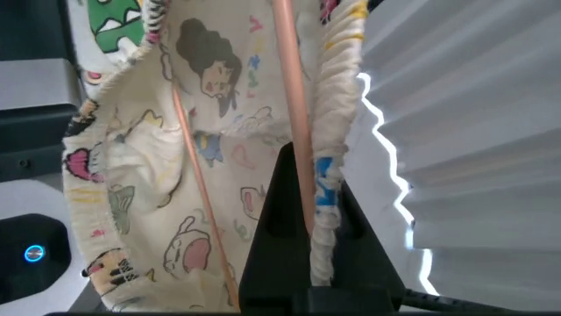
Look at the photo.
**Question:** Work out whether point (372, 109) or point (509, 124) is the more distant one.
a) point (509, 124) b) point (372, 109)
**Answer:** b) point (372, 109)

**Question:** quick q: point (496, 161) farther from cam than point (419, 240)?
a) No b) Yes
**Answer:** a) No

**Question:** Point (463, 124) is how far from the camera?
a) 144.2 centimetres b) 98.0 centimetres
**Answer:** b) 98.0 centimetres

**Question:** How far off is point (539, 78) from whoever took this picture?
a) 76.4 centimetres b) 37.6 centimetres
**Answer:** a) 76.4 centimetres

**Question:** I'd like to know the distance between point (419, 240) and point (528, 196).
a) 46.8 centimetres b) 89.3 centimetres
**Answer:** a) 46.8 centimetres

**Question:** Is point (528, 196) in excess of 37 centimetres from the lens?
a) Yes b) No
**Answer:** a) Yes

